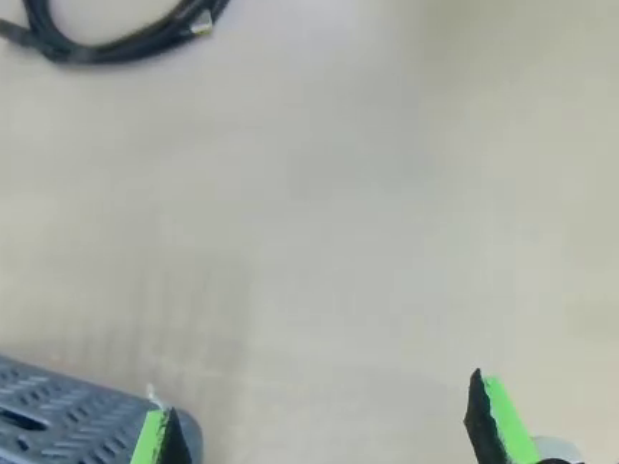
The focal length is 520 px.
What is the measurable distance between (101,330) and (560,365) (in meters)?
0.280

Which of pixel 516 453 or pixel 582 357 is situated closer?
pixel 516 453

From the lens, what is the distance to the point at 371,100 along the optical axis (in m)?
0.289

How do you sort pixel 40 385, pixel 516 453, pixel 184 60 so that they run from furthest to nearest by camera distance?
pixel 184 60 > pixel 40 385 > pixel 516 453

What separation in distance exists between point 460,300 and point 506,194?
6.6 cm

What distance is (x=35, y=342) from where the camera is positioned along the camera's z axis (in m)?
0.304

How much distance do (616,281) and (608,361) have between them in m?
0.049

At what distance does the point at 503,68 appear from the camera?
0.928ft

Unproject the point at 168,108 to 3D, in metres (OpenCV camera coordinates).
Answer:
(-0.085, -0.075, 0.299)

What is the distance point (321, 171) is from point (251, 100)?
0.059m

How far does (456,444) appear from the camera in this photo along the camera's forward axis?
0.280m

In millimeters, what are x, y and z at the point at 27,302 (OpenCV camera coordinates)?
(-186, 43, 306)

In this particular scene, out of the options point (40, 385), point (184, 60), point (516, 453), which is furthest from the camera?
point (184, 60)

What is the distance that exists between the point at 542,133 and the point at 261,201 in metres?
0.168

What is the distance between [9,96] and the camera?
0.311 metres

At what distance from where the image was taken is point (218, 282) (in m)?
0.294

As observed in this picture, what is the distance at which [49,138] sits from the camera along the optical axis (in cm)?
30.7

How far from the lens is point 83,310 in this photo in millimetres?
302

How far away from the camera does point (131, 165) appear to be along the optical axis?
0.986 ft

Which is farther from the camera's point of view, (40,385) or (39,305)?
(39,305)

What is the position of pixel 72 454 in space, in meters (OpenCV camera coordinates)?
(-0.104, 0.094, 0.195)

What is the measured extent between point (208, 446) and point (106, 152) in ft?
0.622

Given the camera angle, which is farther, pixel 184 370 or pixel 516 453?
pixel 184 370
